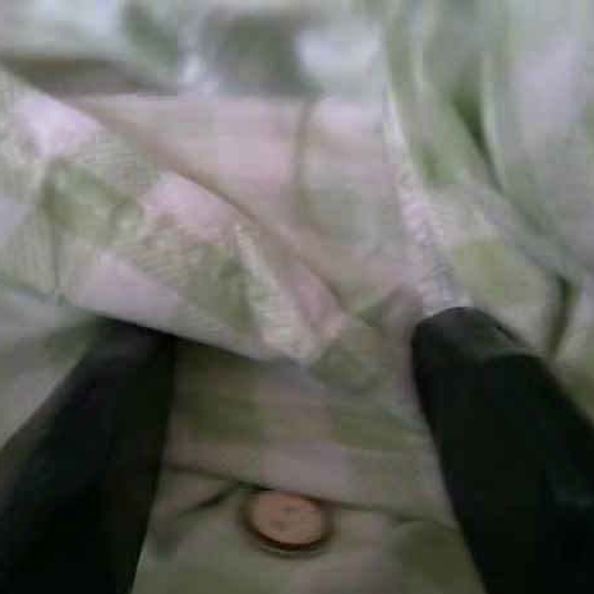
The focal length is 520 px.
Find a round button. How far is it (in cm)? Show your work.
Position in the image: (286, 519)
Edges: (242, 521), (331, 521)
Size in the image = 331 - 242 = 89 px
Physical size: about 1.5 cm
Distance = focal length * physical size / size in the image = 520 * 1.5 / 89 = 8.8 cm
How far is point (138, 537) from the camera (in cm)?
6.9
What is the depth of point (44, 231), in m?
0.076
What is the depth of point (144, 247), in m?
0.077
